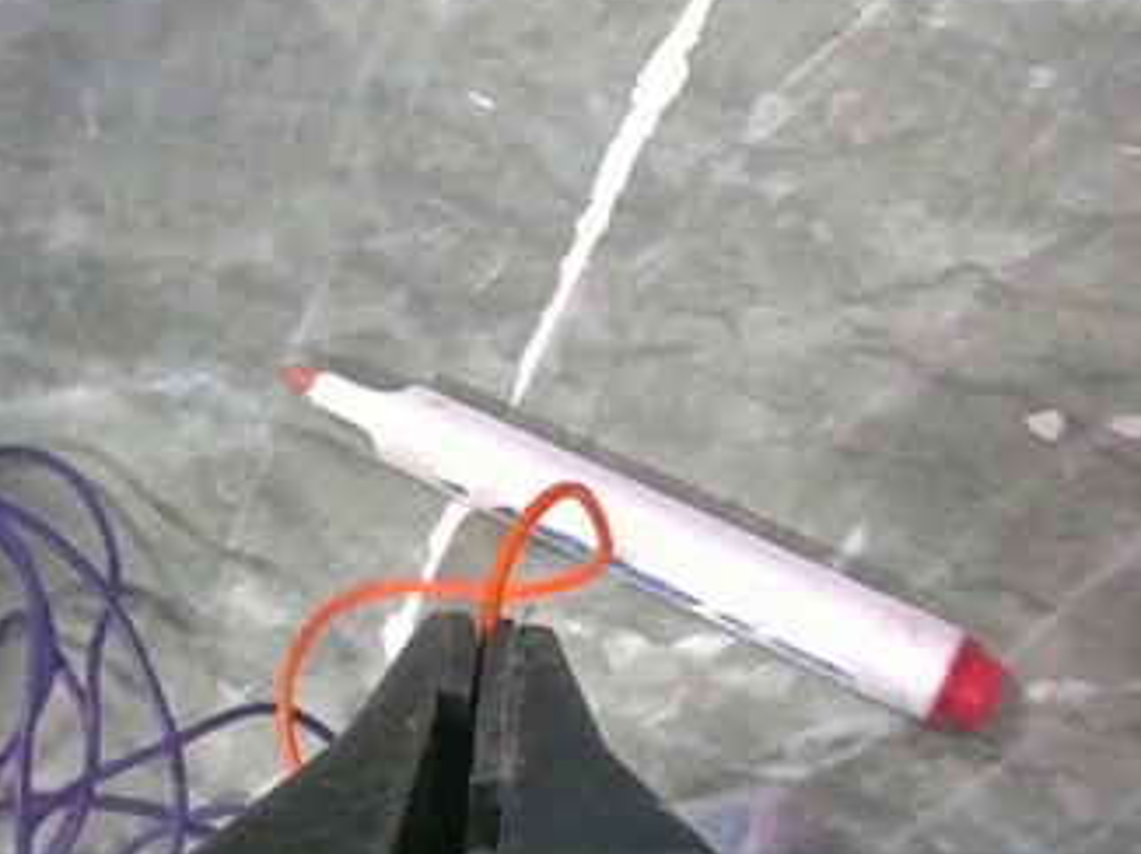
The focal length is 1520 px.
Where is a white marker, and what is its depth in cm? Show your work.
Location: (778, 600)
Opposite edges: (282, 371), (997, 701)
Size in the image = sqrt((997 - 282)^2 + (701 - 371)^2) = 787 px
True size ≈ 11.2 cm
Depth = focal length * true size / size in the image = 1520 * 11.2 / 787 = 21.6 cm
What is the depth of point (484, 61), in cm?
22.7
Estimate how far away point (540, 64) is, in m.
0.225
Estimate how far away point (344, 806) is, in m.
0.094
